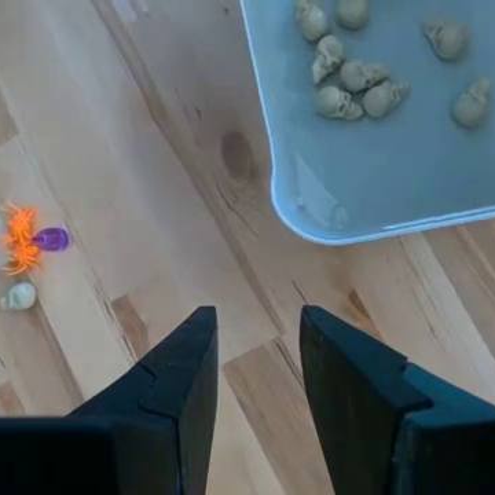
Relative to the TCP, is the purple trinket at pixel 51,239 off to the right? Nope.
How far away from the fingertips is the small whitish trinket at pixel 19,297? Approximately 21.4 centimetres.
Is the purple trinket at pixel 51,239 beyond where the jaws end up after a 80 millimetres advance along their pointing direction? Yep.
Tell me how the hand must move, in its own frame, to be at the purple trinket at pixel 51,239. 12.0 centimetres to the left; 3.8 centimetres down; 17.1 centimetres forward.
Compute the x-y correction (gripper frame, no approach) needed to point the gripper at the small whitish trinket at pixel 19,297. 13.6 centimetres to the left; 6.9 centimetres down.
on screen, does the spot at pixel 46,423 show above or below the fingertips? Below.
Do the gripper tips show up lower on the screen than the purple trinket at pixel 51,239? Yep.
